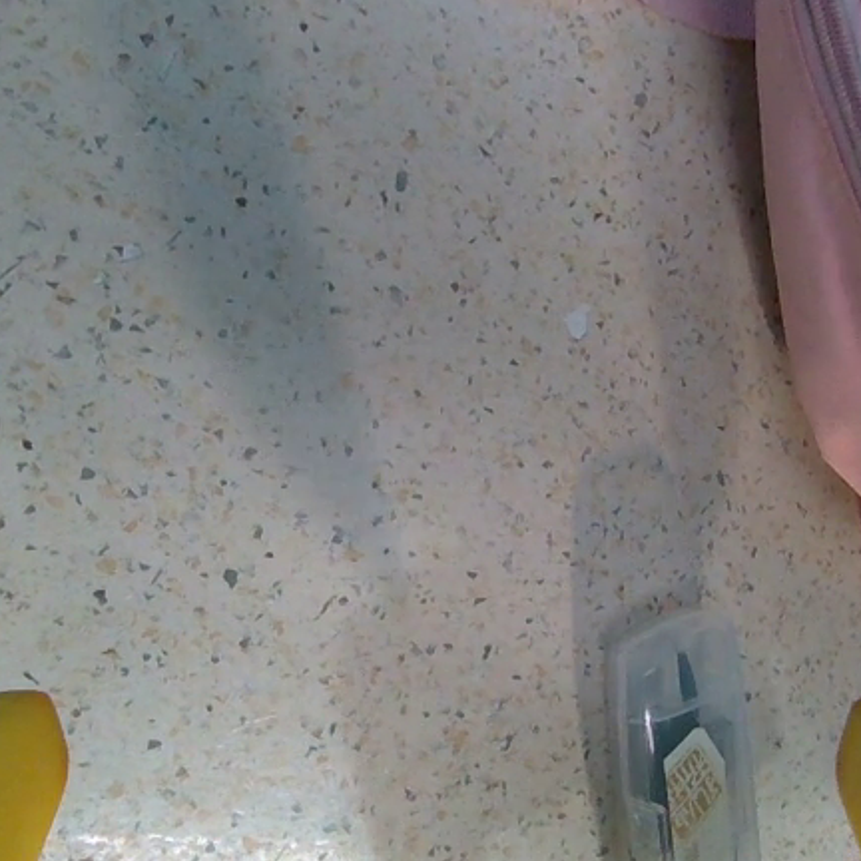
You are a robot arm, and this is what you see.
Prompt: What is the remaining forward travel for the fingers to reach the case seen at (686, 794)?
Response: about 9.9cm

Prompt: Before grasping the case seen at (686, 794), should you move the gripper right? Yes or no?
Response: yes

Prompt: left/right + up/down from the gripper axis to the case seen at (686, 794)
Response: right 7.4cm, then down 13.0cm

